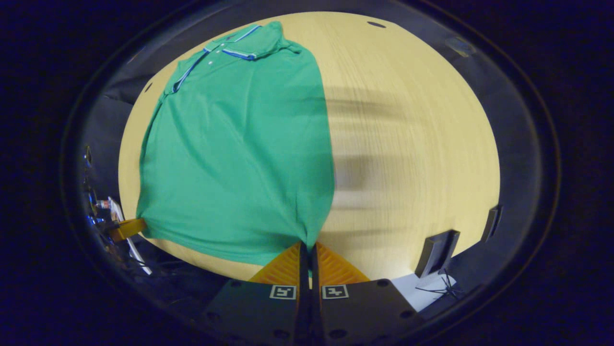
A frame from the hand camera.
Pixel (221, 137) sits 15.6 centimeters from the camera.
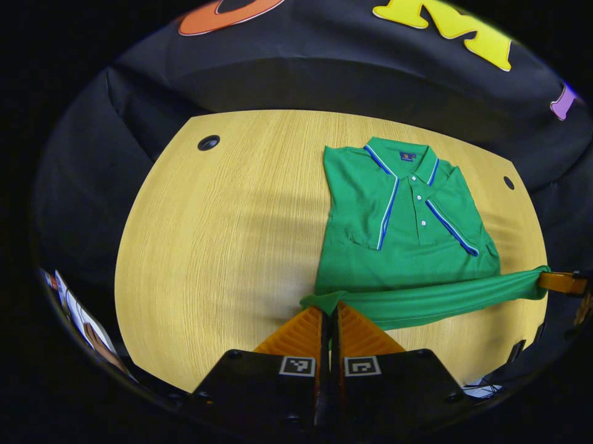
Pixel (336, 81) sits 30.3 centimeters from the camera.
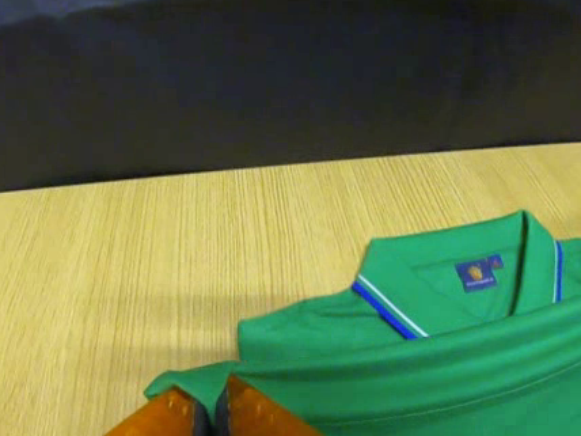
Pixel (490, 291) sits 27.3 centimeters from the camera.
